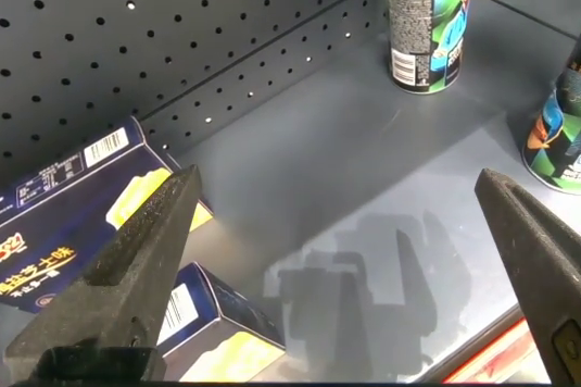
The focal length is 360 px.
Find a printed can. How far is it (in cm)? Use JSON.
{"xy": [427, 20], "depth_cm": 27.2}
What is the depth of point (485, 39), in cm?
35.4
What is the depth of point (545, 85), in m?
0.312
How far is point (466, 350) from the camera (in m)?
0.220
